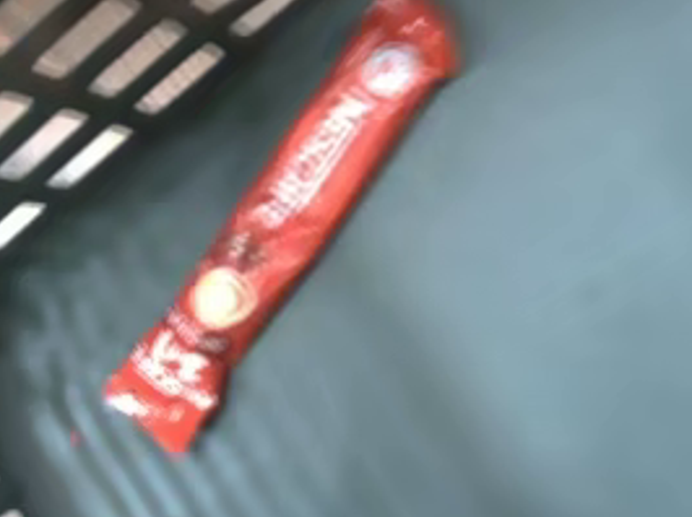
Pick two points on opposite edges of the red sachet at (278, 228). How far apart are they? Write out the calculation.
True span ≈ 15.3 cm
Edges: (141, 424), (436, 5)
Apparent span = √((436 - 141)² + (424 - 5)²) = 512 px
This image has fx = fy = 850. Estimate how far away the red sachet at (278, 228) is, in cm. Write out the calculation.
Distance from the camera = focal length × true span / apparent span = 850 × 15.3 / 512 = 25.4 cm
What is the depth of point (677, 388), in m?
0.23
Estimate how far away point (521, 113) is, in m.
0.25
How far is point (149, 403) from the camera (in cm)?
25.6
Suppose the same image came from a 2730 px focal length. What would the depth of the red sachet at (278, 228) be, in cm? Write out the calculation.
Distance from the camera = focal length × true span / apparent span = 2730 × 15.3 / 512 = 81.6 cm
